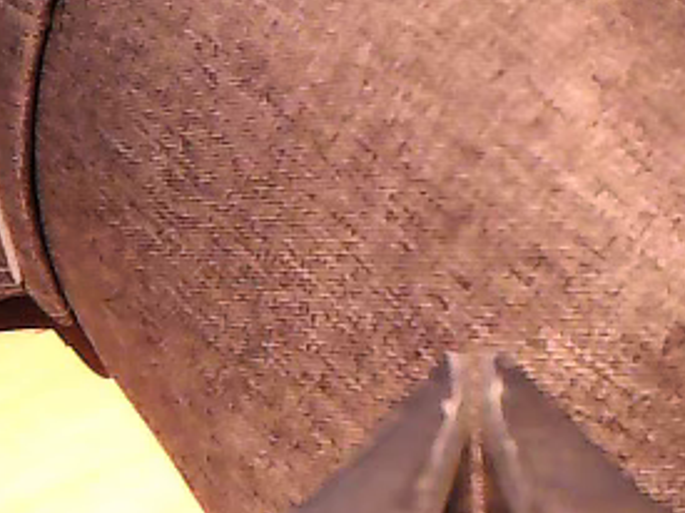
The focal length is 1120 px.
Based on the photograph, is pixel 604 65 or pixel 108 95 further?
pixel 108 95

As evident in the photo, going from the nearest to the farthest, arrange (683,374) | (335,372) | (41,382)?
(683,374) < (335,372) < (41,382)

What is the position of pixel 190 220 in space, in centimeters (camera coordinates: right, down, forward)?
(-3.6, -0.9, 27.0)

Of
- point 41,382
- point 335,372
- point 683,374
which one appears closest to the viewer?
point 683,374

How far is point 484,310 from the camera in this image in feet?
0.711

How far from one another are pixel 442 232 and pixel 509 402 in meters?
0.109

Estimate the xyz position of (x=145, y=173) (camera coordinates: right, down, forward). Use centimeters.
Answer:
(-4.8, -2.1, 28.0)

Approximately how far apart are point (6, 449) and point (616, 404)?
0.255 meters

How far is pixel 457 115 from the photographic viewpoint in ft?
0.734

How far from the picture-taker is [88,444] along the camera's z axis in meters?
0.396

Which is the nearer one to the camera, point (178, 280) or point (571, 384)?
point (571, 384)

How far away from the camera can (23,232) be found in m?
0.344

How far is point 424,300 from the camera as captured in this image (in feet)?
0.742

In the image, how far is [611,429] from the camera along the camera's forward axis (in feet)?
0.688

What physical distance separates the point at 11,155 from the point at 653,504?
26.8 centimetres

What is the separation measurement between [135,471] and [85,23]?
0.163m

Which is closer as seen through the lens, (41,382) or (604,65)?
(604,65)

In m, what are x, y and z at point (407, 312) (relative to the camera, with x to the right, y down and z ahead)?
(0.013, 0.011, 0.229)

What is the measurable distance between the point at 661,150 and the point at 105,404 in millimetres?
249

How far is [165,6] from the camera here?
269mm

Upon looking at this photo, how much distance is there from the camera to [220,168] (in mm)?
260

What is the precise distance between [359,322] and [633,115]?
2.80 inches

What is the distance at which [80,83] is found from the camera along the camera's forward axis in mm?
293
